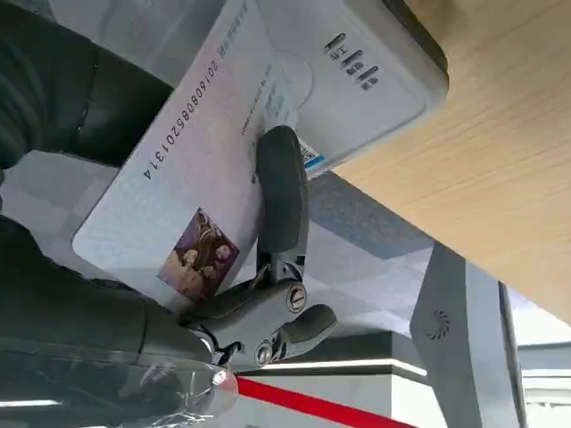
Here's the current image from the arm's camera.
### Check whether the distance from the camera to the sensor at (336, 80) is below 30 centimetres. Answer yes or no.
yes

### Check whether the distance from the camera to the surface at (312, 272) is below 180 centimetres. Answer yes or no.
no

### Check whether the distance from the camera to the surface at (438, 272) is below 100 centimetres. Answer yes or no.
no

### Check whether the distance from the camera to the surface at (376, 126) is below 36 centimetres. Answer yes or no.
yes

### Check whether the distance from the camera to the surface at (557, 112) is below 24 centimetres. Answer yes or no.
yes

